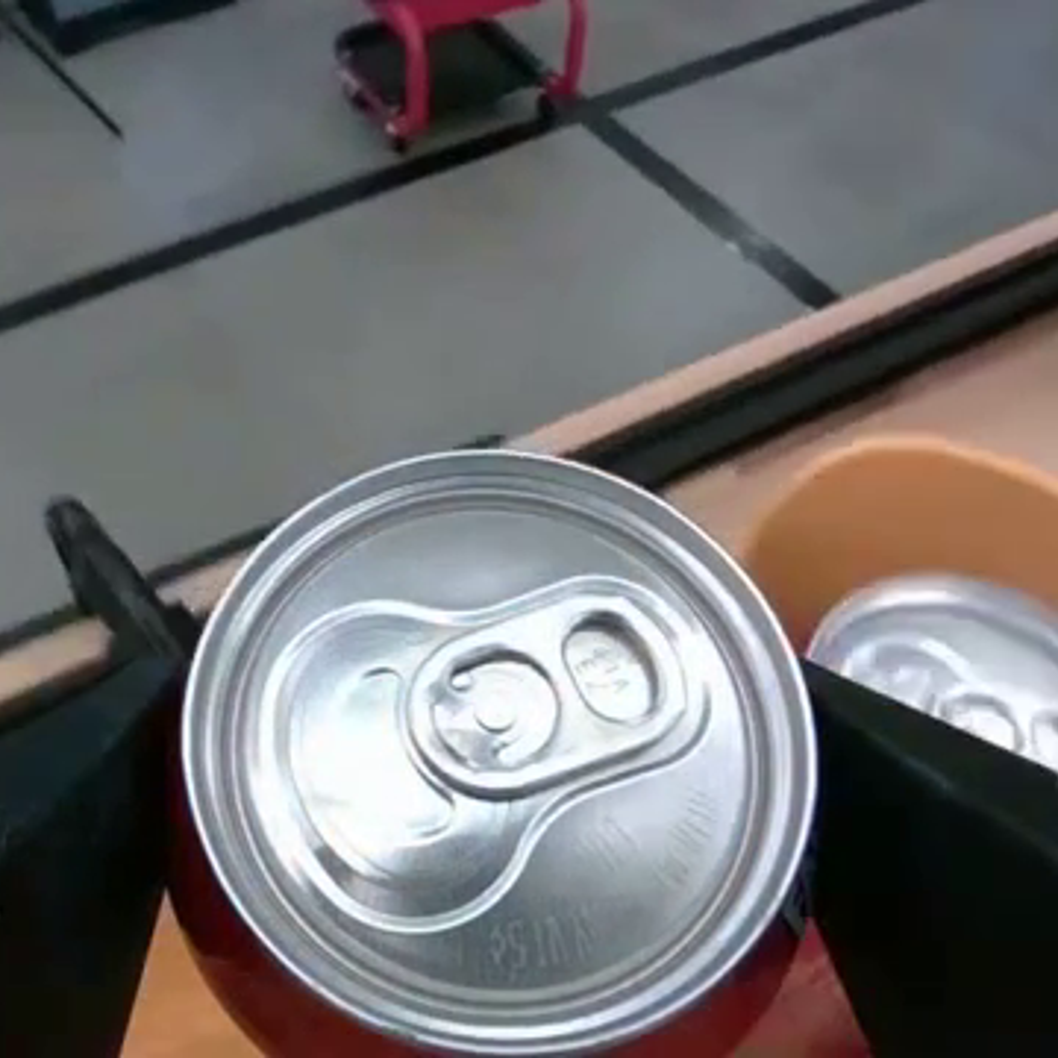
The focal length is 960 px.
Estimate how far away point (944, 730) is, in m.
0.085
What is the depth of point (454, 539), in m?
0.091
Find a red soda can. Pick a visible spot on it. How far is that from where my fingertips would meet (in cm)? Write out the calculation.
Where the fingertips would meet: pixel (479, 704), depth ≈ 11.0 cm
Red soda can: pixel (498, 771), depth ≈ 7.9 cm
Forward = object depth - fingertip depth = 7.9 - 11.0 = -3.1 cm
Right of the fingertips ≈ -0.1 cm
Down from the fingertips ≈ 0.0 cm
Total distance = sqrt(forward^2 + right^2 + down^2) = sqrt((-3.1)^2 + (-0.1)^2 + 0.0^2) = 3.1 cm
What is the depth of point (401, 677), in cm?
8.4
